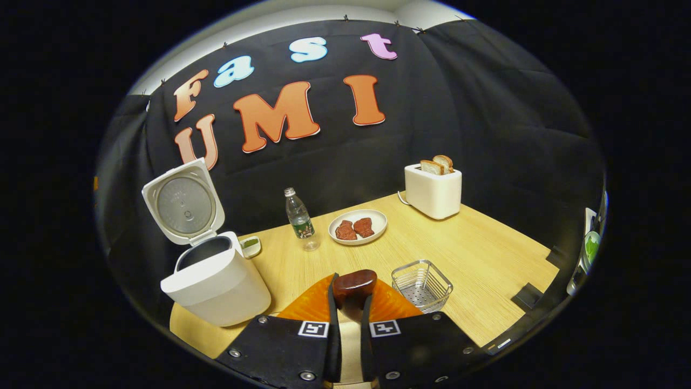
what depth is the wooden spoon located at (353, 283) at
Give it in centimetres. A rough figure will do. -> approximately 10 cm
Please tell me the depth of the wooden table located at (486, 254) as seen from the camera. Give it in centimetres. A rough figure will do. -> approximately 28 cm
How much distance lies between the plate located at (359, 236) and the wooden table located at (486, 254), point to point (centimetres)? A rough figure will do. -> approximately 37 cm
